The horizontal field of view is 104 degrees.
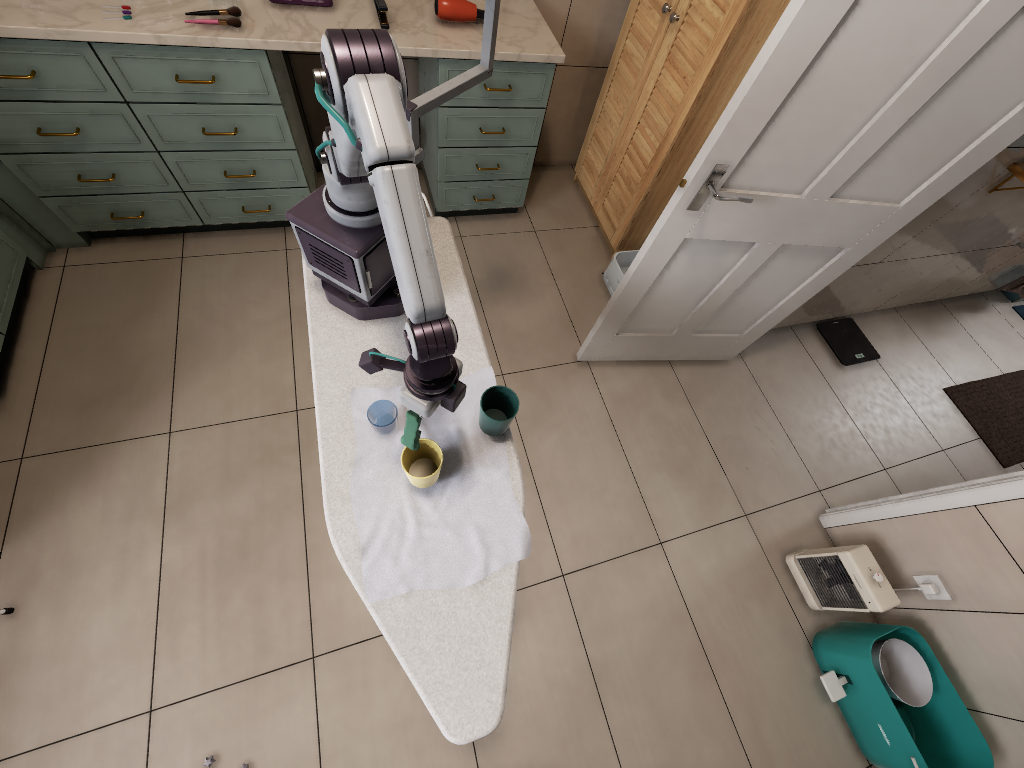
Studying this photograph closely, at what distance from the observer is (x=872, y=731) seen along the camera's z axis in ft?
4.61

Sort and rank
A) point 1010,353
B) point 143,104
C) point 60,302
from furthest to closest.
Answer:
point 1010,353 > point 60,302 > point 143,104

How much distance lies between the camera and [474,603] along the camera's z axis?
0.70 metres

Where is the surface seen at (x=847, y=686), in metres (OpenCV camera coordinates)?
(1.225, 1.105, 1.464)

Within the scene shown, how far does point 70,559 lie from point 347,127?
1823 millimetres

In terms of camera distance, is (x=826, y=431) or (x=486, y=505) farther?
(x=826, y=431)

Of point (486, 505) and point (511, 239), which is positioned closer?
point (486, 505)

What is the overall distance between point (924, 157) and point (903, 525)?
1291 millimetres

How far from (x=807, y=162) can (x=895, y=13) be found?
33.4 centimetres

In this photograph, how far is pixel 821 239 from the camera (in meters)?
1.40

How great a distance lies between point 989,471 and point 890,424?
56.3 centimetres

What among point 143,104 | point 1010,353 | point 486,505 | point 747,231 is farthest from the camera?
point 1010,353

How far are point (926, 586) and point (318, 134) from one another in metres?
3.35

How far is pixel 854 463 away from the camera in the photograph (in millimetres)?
2030

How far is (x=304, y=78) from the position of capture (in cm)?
189.8

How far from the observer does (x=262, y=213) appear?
1.92 metres

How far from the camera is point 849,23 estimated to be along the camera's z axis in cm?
83.2

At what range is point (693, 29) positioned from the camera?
60.95 inches

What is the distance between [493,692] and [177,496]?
4.738ft

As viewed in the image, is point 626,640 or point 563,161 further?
point 563,161

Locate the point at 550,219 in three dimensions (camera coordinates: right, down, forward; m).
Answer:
(0.236, -1.009, 2.459)

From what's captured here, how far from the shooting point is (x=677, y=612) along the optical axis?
5.157 ft

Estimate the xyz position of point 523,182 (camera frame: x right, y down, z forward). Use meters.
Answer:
(0.062, -1.090, 2.169)
